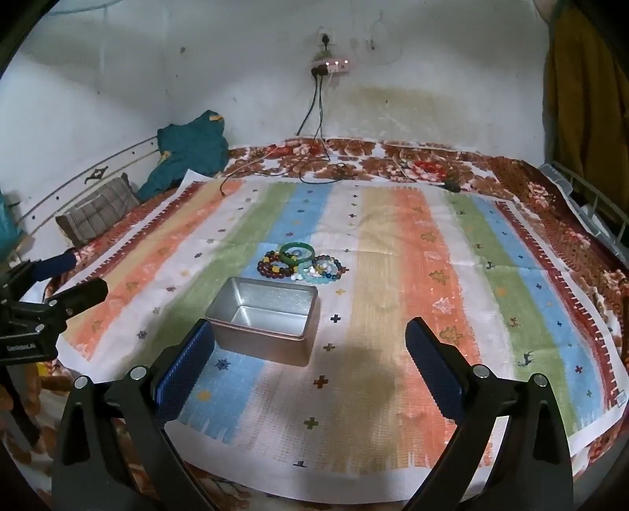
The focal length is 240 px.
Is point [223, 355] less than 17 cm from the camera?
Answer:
No
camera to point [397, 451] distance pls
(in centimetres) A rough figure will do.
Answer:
19 cm
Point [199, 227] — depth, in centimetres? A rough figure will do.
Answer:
63 cm
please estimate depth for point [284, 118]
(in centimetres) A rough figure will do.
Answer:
104 cm
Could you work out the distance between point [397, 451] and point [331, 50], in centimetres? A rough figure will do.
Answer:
129 cm
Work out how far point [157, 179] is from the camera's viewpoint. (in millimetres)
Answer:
867 mm
